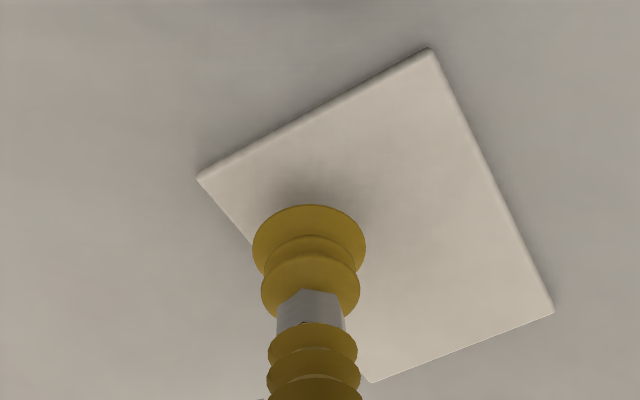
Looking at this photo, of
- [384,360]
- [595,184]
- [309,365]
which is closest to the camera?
[309,365]

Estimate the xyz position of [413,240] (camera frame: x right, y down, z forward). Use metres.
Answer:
(0.024, 0.010, 0.143)

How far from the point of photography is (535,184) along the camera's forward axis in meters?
0.138

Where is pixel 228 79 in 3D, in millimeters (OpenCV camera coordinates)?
(-19, -25, 119)

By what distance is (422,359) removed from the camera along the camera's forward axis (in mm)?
169

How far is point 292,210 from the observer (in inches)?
4.60

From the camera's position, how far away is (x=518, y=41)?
0.117 m

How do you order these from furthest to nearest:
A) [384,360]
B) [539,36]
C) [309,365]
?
1. [384,360]
2. [539,36]
3. [309,365]

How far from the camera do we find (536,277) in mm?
152

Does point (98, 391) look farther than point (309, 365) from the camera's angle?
Yes

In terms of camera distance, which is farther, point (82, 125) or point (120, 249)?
point (120, 249)

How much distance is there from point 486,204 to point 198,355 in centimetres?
9.5

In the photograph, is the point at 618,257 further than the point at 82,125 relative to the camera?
Yes

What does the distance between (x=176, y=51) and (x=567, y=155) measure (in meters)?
0.092

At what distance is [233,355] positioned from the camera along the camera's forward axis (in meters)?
0.169

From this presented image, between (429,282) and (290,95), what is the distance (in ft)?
0.210

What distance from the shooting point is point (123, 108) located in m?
0.122

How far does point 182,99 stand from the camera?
0.399ft

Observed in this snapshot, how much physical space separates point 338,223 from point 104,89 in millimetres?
57

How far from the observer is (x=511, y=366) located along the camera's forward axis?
17.7 centimetres

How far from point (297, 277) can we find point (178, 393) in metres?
0.094

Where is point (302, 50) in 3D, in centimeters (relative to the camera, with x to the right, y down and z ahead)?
(-0.4, -3.1, 11.6)

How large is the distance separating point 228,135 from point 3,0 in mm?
50
